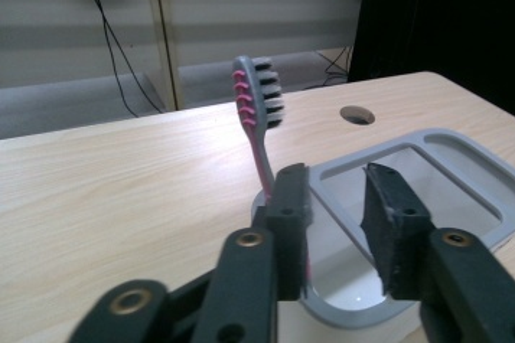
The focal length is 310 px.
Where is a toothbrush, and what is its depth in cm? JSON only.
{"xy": [258, 105], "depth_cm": 13.3}
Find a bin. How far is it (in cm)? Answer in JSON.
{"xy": [504, 182], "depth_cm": 17.9}
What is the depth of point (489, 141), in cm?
41.9
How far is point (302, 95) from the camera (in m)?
0.45
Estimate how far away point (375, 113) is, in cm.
44.0
